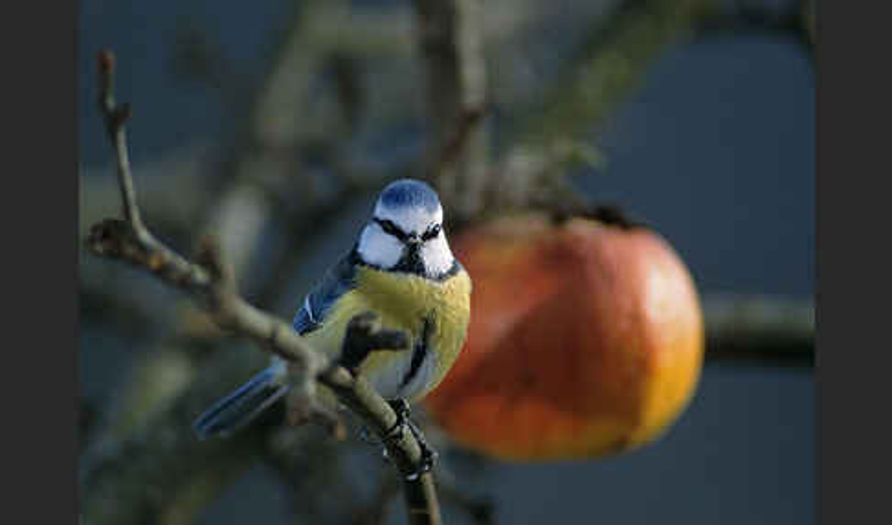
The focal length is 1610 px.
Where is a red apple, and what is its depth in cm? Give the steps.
Position in the image: (569, 340)
Edges: (441, 424), (683, 267)
Size in the image = √((683 - 441)² + (424 - 267)²) = 288 px
Actual size ≈ 9.5 cm
Depth = focal length × actual size / size in the image = 1610 × 9.5 / 288 = 53.1 cm
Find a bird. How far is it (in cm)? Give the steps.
Position in the image: (393, 296)
Edges: (224, 435), (445, 230)
Size in the image = √((445 - 224)² + (435 - 230)²) = 301 px
Actual size ≈ 7.1 cm
Depth = focal length × actual size / size in the image = 1610 × 7.1 / 301 = 38.0 cm
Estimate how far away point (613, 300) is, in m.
0.527
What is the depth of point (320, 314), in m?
0.380
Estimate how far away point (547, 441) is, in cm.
53.1
